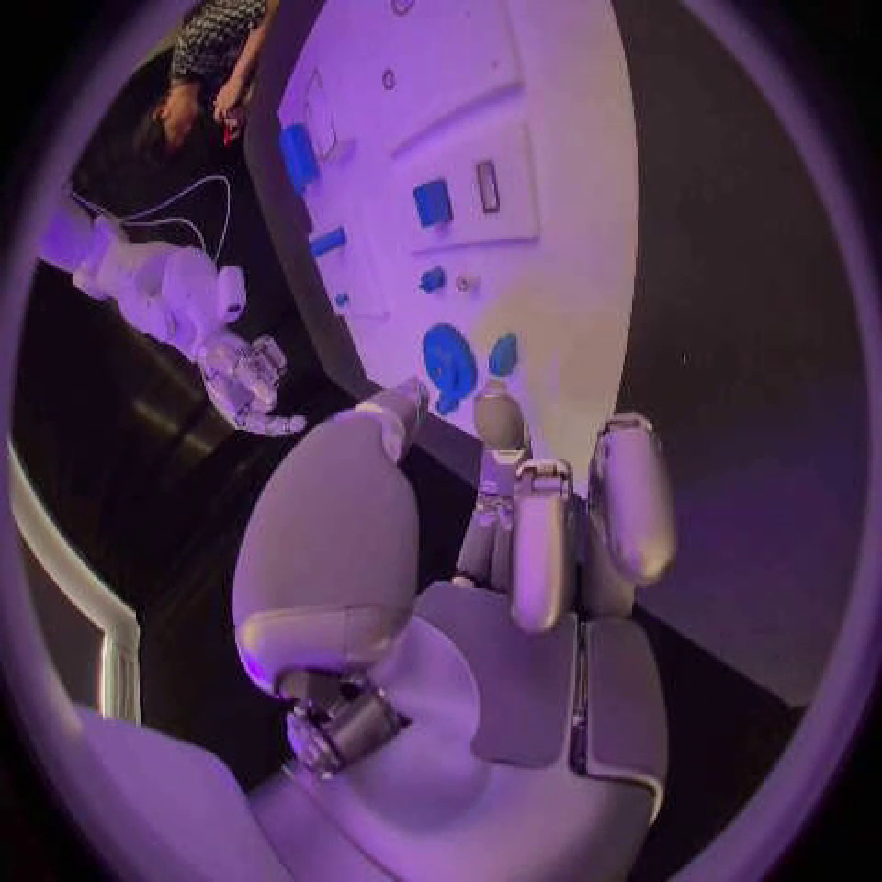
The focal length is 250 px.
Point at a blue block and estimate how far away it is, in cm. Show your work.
Position in the image: (432, 201)
Edge pixels: (429, 183), (437, 223)
Size in the image = √((437 − 429)² + (223 − 183)²) = 41 px
Real size ≈ 2.1 cm
Distance from the camera = focal length × real size / size in the image = 250 × 2.1 / 41 = 12.8 cm
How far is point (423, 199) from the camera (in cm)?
12.1
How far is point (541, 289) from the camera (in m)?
0.129
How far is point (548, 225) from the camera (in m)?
0.104
